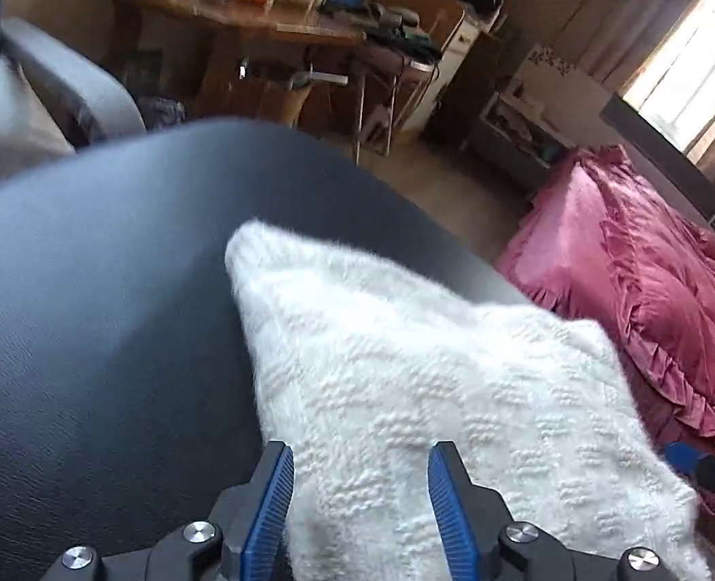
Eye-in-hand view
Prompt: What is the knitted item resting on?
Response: The knitted item is resting on a black surface.

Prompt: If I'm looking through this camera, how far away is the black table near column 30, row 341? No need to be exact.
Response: 169 mm

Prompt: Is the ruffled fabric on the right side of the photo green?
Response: No, the ruffled fabric on the right is pink.

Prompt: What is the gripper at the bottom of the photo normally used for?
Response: It is normally used for grasping and picking up objects.

